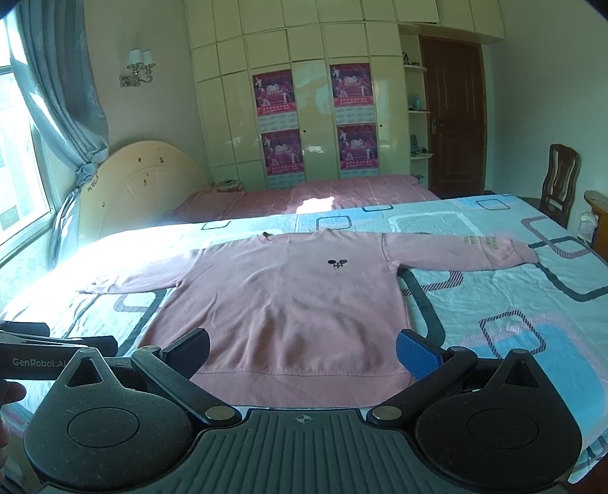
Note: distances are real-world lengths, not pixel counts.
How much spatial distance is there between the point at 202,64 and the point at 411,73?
7.302ft

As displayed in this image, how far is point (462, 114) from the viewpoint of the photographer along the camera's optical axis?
2.742 meters

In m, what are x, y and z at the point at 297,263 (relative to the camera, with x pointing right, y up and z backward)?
(-0.013, -0.003, -0.659)

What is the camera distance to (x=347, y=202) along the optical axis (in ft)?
5.603

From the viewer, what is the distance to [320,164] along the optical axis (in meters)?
2.746

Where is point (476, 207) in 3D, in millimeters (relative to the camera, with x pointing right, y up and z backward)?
(586, 186, -816)

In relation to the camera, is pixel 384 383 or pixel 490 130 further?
pixel 490 130

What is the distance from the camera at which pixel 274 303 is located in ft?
1.770

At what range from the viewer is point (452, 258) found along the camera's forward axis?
0.590 meters

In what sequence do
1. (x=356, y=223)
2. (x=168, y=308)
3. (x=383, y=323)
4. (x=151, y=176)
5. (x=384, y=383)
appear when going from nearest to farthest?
(x=384, y=383) < (x=383, y=323) < (x=168, y=308) < (x=356, y=223) < (x=151, y=176)

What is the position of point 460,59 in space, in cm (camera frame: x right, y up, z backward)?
(190.8, 246.5, -237.5)

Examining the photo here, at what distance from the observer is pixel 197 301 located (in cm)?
57.0

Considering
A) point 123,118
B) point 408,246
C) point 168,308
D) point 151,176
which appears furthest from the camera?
point 151,176

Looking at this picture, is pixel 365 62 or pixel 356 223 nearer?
pixel 356 223

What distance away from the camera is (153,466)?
3.7 cm

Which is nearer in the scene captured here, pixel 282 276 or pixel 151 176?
pixel 282 276

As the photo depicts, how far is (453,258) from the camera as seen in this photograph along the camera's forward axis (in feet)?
1.930

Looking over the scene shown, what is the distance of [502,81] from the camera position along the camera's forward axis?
221.3 centimetres

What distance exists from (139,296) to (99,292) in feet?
0.539

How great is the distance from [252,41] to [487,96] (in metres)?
2.846

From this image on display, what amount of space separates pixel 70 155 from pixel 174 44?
1.717 m

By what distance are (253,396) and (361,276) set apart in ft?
1.105

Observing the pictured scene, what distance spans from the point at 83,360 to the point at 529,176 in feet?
11.296
